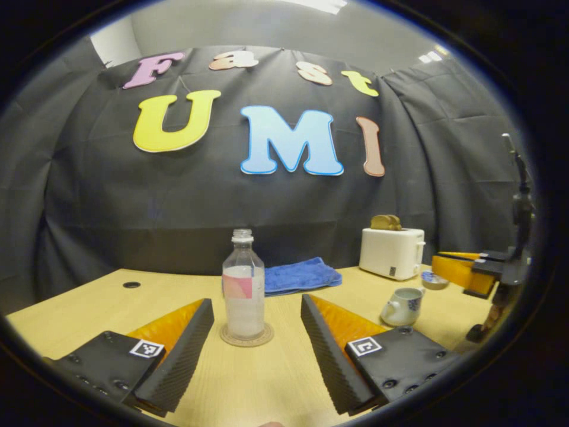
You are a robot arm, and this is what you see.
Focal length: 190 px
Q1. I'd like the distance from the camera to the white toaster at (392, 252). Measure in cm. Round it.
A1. The camera is 52 cm from the white toaster at (392, 252).

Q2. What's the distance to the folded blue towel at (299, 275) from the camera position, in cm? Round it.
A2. That's 55 cm.

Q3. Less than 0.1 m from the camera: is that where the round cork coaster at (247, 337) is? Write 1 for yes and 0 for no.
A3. 0

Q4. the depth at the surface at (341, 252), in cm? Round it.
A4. The surface at (341, 252) sits about 70 cm away.

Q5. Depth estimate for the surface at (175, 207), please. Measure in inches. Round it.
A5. It's roughly 21 in from the lens.

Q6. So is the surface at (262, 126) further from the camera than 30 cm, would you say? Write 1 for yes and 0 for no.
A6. 1

